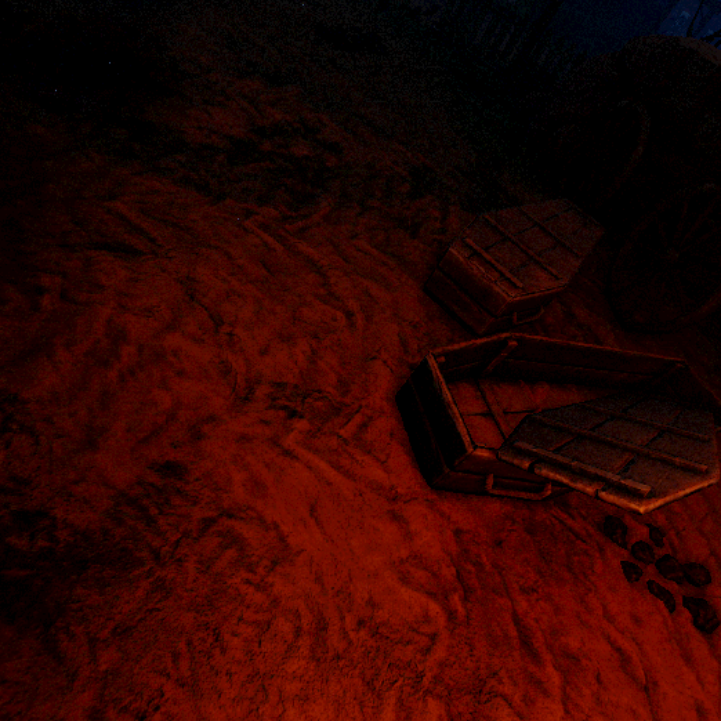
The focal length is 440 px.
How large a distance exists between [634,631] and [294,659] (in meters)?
1.43

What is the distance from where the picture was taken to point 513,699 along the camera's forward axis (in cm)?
151

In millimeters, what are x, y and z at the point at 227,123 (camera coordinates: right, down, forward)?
(-941, -1681, 3070)

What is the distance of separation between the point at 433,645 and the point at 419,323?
1588mm

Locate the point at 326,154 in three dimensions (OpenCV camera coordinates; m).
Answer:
(-0.26, -1.59, 3.33)

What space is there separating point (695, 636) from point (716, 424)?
1111 millimetres

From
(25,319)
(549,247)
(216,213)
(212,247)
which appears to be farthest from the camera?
(549,247)

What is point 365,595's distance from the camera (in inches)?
61.4

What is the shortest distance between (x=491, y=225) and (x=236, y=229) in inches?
63.8

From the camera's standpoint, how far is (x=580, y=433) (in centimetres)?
189

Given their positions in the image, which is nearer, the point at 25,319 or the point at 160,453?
the point at 160,453

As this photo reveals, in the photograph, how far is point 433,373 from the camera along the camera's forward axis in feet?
6.16

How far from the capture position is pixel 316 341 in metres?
2.18

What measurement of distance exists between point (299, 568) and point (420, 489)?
611mm

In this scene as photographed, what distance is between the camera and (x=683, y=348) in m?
3.76

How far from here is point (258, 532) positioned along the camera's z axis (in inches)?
60.2

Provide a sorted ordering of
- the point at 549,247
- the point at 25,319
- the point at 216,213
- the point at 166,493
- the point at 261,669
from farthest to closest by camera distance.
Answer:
the point at 549,247, the point at 216,213, the point at 25,319, the point at 166,493, the point at 261,669

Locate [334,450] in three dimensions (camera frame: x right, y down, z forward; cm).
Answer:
(-11, 37, 186)

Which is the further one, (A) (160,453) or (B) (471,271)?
(B) (471,271)

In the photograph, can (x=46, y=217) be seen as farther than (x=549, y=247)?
No

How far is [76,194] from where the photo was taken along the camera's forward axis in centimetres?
222

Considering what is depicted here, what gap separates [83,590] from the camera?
4.18 ft

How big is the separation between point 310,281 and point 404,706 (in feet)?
6.20
